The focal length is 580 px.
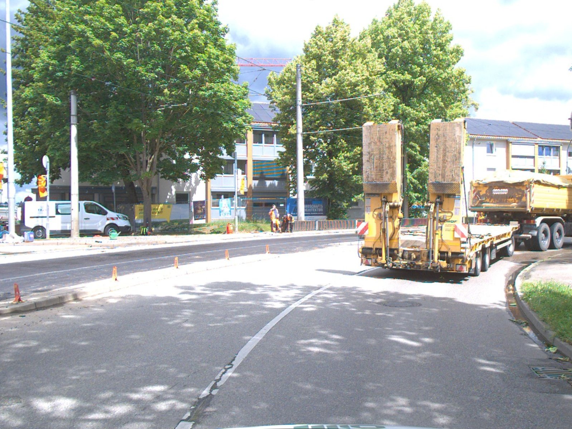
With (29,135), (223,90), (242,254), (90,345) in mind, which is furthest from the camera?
(29,135)

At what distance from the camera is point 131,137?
34.2 m

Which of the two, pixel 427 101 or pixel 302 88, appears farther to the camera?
pixel 427 101

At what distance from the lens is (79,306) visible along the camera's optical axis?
9030 mm

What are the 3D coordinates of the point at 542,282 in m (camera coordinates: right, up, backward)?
(4.95, -1.25, -10.93)

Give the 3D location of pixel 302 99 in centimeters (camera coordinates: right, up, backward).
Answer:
(121, 770, -4060)

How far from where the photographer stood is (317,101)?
127 feet

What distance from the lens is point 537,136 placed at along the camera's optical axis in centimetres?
6252

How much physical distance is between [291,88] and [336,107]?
352 cm

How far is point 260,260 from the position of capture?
56.4ft

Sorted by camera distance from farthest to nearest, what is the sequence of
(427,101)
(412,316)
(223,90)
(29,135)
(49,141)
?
(427,101) > (49,141) > (29,135) > (223,90) > (412,316)

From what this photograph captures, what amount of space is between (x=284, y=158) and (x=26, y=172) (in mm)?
17054

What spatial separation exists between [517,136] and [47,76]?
4839 cm

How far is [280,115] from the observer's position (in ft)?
144

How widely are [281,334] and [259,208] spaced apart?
141 feet

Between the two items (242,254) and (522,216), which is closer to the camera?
(242,254)

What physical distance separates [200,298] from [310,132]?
32874mm

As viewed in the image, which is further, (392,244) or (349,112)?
(349,112)

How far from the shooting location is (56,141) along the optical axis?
35619 mm

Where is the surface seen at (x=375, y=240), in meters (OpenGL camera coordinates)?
(2.07, -0.56, -13.21)

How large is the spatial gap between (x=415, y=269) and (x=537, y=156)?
5437 cm

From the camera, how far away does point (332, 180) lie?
4341cm

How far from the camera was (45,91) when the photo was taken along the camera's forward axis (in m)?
29.2
